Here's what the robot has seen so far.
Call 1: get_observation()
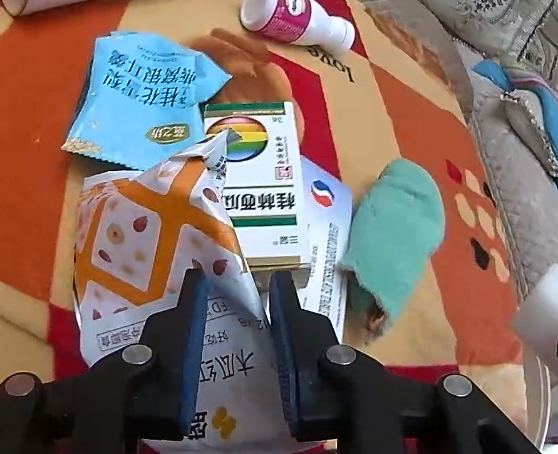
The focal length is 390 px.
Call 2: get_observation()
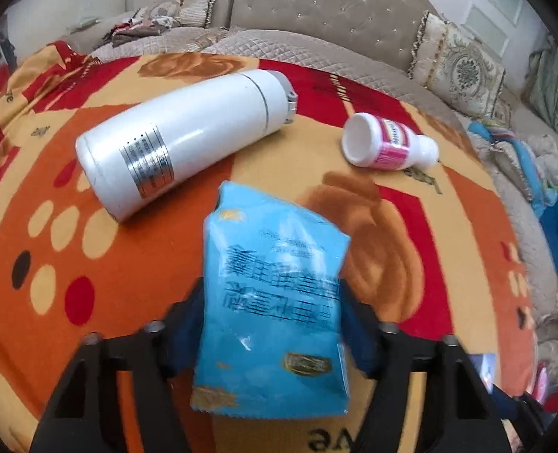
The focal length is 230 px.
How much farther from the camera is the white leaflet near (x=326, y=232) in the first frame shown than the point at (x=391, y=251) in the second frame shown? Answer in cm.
6.1

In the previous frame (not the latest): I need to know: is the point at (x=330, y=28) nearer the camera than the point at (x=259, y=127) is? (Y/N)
N.

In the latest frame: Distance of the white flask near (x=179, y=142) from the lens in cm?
11.8

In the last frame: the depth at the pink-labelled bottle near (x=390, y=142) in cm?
16.6

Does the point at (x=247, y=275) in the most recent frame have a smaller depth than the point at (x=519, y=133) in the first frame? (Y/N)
Y.

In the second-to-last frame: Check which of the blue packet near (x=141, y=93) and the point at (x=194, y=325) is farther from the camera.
blue packet near (x=141, y=93)

